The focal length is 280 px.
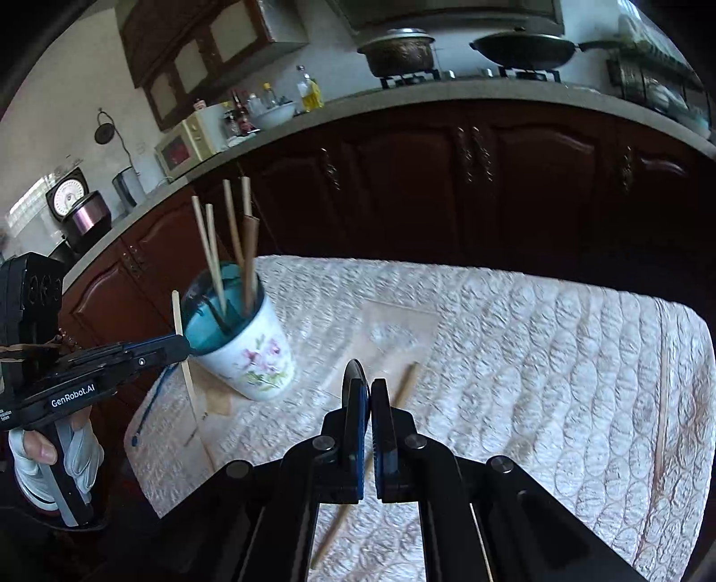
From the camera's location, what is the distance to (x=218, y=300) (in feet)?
1.04

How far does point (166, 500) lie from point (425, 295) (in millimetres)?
436

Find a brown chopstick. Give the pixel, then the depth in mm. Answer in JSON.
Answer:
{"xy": [405, 390], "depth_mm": 282}

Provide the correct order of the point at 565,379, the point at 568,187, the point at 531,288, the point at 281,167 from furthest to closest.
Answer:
1. the point at 281,167
2. the point at 568,187
3. the point at 531,288
4. the point at 565,379

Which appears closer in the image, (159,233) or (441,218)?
(441,218)

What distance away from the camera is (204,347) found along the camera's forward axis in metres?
0.30

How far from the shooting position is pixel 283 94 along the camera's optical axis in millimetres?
952

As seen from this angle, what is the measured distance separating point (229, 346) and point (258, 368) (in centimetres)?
5.0

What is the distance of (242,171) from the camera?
871mm

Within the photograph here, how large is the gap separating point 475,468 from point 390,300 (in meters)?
0.28

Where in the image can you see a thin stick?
(661, 403)

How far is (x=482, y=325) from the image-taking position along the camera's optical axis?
281mm

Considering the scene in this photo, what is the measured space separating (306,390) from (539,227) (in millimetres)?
711

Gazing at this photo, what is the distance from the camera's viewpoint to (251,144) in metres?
0.75

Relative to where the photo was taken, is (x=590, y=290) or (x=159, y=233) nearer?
(x=590, y=290)

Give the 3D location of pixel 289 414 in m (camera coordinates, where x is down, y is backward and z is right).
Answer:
(0.112, -0.299, -0.082)

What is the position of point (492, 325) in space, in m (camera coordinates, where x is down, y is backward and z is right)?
(0.008, -0.276, 0.143)

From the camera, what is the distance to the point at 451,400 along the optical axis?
259 millimetres

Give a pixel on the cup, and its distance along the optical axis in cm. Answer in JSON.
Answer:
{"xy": [244, 340], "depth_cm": 25.6}

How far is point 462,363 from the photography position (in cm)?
27.8
